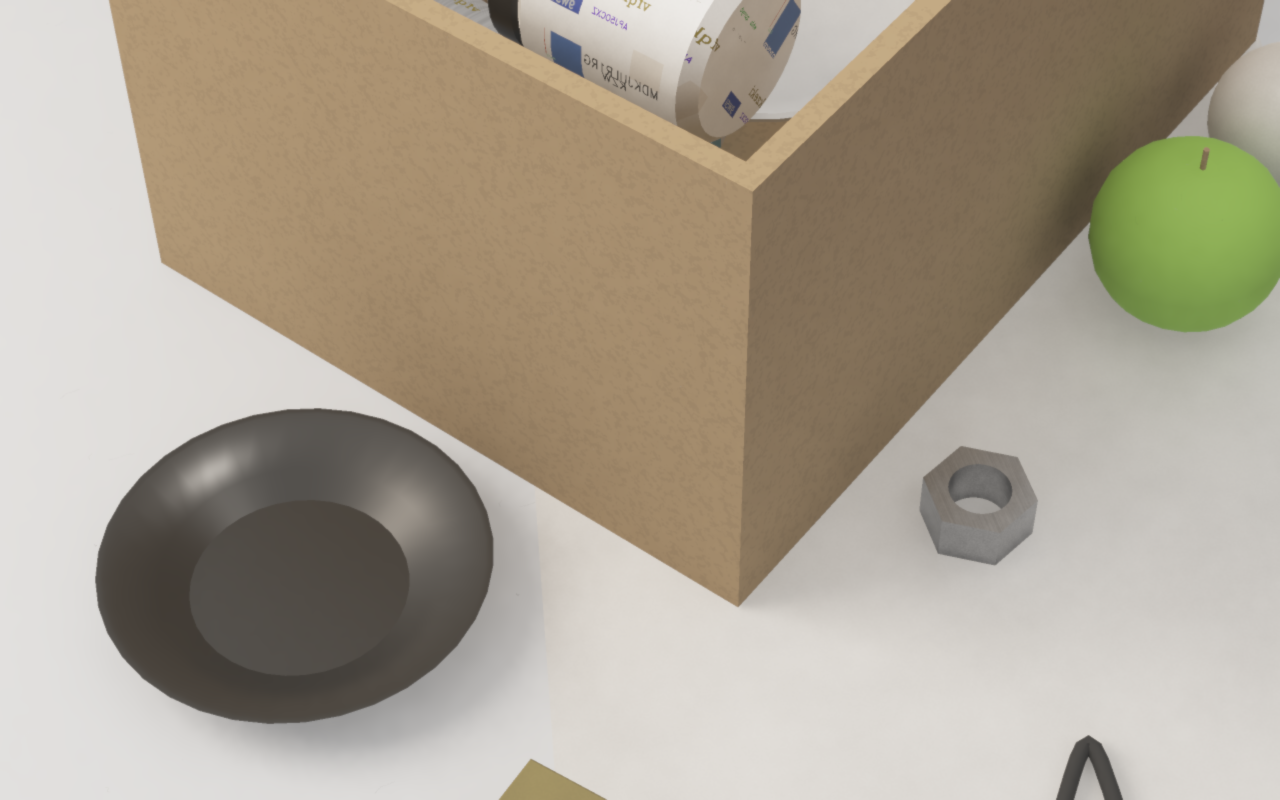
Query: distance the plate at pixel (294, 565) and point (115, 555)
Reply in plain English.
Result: Straight-line distance, the plate at pixel (294, 565) to point (115, 555): 0.067 m.
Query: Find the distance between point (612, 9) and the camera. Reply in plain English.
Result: The camera depth at point (612, 9) is 0.988 m.
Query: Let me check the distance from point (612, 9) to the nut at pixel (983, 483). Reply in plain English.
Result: The 3D distance between point (612, 9) and the nut at pixel (983, 483) comes to 0.235 m.
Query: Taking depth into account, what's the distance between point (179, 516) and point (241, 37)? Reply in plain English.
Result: The Euclidean distance from point (179, 516) to point (241, 37) measures 0.186 m.
